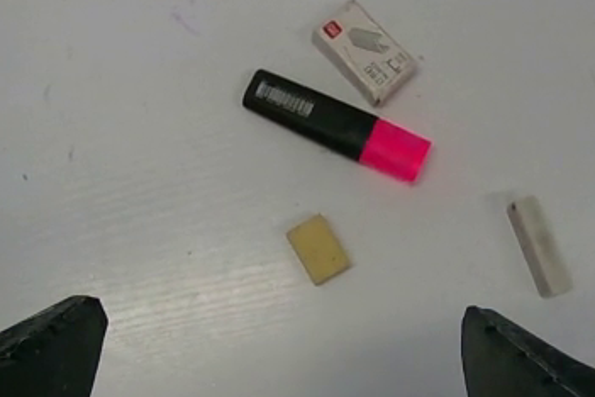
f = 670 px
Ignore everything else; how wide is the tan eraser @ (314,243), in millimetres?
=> roughly 22 millimetres
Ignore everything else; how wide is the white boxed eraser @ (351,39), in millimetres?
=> roughly 33 millimetres
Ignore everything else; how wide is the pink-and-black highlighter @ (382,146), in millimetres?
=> roughly 25 millimetres
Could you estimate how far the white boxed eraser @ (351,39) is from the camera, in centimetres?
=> roughly 37 centimetres
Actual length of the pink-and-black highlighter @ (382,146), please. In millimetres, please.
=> roughly 103 millimetres
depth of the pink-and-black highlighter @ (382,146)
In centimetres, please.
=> roughly 36 centimetres
